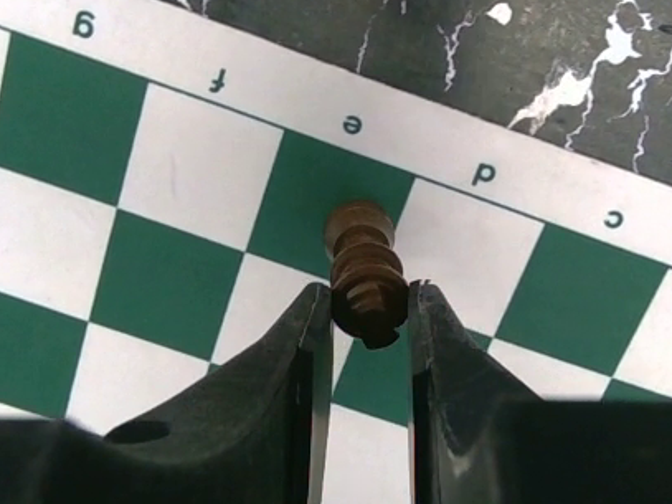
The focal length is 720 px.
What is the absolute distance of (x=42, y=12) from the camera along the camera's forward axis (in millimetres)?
186

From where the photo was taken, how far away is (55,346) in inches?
8.65

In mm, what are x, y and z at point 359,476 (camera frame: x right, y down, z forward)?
(8, 69, 223)

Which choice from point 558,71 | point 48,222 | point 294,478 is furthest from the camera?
point 48,222

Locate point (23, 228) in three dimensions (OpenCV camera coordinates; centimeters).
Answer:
(-8.6, -0.7, 20.8)

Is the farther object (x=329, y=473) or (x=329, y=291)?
(x=329, y=473)

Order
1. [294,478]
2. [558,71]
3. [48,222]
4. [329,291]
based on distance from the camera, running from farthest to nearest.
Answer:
[48,222], [558,71], [329,291], [294,478]

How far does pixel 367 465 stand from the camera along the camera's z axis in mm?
222

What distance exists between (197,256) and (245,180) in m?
0.027

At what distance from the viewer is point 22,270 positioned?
212mm

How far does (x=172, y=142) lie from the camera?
194 mm

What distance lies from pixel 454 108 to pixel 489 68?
0.013m

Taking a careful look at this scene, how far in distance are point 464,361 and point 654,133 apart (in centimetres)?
11.3

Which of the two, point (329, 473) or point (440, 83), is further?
point (329, 473)

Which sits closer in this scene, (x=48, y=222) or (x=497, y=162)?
(x=497, y=162)

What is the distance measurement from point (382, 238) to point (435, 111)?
0.038m

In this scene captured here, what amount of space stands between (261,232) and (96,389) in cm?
7.2

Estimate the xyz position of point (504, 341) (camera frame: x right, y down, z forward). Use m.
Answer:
(0.048, 0.025, 0.202)

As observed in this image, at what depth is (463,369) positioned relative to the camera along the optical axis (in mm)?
95

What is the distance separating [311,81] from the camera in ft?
0.602

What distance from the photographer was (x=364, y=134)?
187 millimetres

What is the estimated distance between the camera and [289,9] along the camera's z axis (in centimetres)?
17.9
